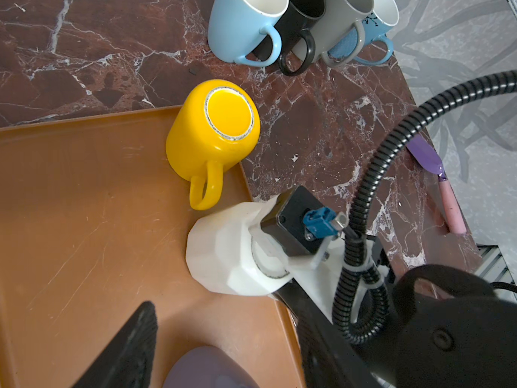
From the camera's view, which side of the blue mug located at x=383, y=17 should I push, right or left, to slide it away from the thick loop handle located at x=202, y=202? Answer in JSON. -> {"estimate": "left"}
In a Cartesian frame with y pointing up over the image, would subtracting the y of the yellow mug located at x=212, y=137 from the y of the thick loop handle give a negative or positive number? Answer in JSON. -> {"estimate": "negative"}
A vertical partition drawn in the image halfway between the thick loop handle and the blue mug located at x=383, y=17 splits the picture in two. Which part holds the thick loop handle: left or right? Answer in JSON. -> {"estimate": "left"}
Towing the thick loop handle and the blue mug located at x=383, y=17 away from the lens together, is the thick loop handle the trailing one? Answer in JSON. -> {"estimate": "yes"}
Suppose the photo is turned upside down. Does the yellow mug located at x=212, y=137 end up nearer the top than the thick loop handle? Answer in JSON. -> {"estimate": "no"}
